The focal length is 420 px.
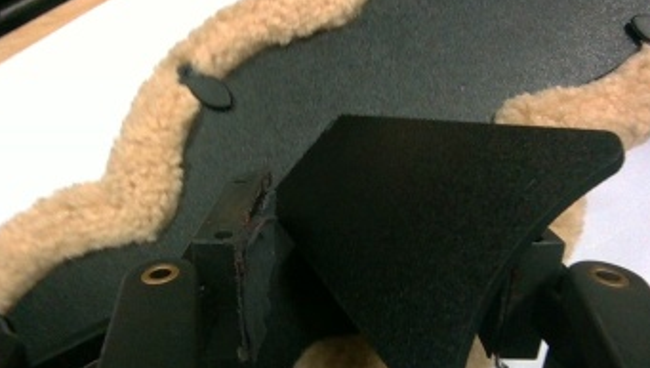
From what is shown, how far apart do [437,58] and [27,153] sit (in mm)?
239

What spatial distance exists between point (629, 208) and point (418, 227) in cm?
14.0

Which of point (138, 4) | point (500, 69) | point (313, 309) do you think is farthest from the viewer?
point (138, 4)

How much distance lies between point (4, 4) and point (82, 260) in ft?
6.652

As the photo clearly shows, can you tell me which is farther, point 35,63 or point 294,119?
point 35,63

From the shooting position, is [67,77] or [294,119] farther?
[67,77]

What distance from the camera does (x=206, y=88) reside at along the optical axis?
170 mm

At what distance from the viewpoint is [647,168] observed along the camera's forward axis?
18.6 centimetres

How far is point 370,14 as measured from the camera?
0.175m

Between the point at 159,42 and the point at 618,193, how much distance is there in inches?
11.76

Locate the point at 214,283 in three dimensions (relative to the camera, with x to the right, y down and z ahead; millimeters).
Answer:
(-20, 18, 75)

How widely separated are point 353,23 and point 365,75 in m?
0.026

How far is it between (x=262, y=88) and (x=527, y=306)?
12.8 cm

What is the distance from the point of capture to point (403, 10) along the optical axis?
0.572 feet

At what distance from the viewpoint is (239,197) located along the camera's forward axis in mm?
93

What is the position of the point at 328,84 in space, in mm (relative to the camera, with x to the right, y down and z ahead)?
(2, -40, 167)

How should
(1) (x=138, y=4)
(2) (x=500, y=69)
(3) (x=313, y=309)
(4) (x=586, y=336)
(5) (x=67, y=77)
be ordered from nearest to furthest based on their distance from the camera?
(4) (x=586, y=336)
(3) (x=313, y=309)
(2) (x=500, y=69)
(5) (x=67, y=77)
(1) (x=138, y=4)

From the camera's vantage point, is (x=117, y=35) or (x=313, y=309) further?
(x=117, y=35)

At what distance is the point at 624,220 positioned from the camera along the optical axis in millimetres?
171

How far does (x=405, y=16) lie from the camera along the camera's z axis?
0.173 m

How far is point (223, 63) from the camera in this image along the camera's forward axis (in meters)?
0.172

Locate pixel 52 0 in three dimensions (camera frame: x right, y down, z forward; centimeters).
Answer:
(-112.2, -75.3, 168.9)

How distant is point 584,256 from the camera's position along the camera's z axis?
163 mm
